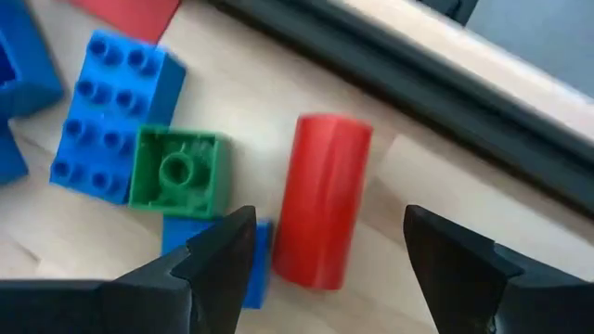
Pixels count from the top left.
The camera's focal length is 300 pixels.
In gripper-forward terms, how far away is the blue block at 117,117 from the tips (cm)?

1.9 cm

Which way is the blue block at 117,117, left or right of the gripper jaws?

Left

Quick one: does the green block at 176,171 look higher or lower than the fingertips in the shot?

Higher

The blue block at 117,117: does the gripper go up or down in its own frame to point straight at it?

Up

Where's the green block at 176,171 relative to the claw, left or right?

Left

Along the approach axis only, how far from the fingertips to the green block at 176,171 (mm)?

12 mm

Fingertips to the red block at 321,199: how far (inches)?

0.3 in

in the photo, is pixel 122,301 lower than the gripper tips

Yes

